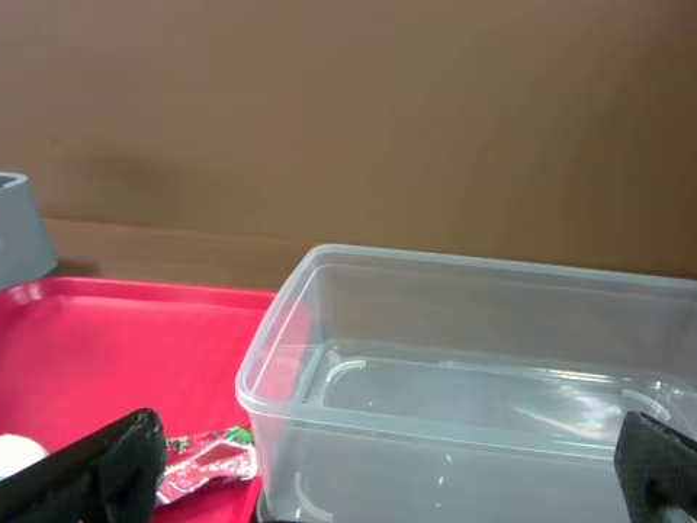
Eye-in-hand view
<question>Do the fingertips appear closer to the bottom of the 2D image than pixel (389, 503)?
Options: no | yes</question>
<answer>no</answer>
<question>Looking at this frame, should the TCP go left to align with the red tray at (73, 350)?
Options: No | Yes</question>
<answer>Yes</answer>
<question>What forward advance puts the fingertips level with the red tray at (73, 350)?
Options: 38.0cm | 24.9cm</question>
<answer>24.9cm</answer>
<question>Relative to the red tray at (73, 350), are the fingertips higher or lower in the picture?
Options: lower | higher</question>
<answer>lower</answer>
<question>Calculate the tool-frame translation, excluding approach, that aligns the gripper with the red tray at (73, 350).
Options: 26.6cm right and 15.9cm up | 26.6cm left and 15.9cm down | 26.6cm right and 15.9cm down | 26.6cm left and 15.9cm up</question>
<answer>26.6cm left and 15.9cm down</answer>
